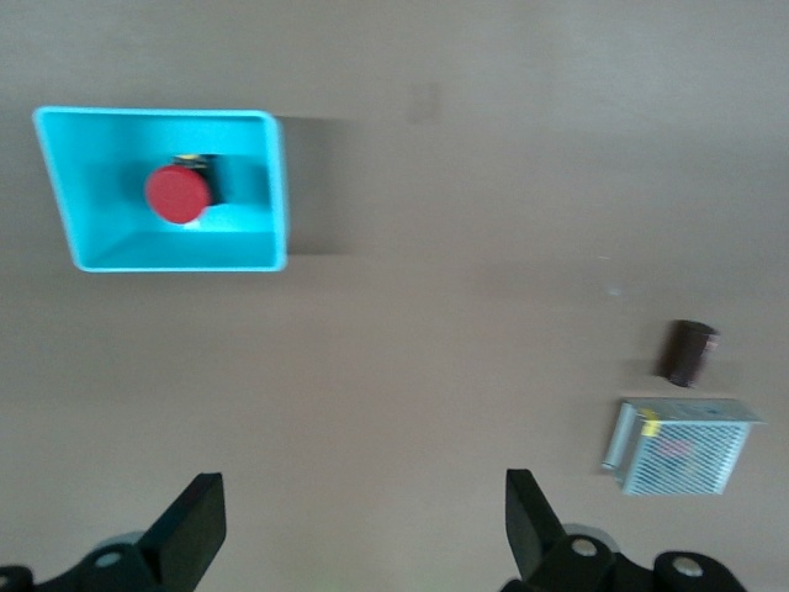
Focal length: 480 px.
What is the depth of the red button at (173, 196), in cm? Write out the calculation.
Real size ≈ 3.9 cm
Edge pixels: (157, 213), (197, 174)
Apparent size = √((197 − 157)² + (213 − 174)²) = 56 px
Distance = focal length × real size ÷ apparent size = 480 × 3.9 ÷ 56 = 33.4 cm
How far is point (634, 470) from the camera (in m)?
0.501
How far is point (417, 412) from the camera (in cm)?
49.8
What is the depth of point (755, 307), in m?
0.468
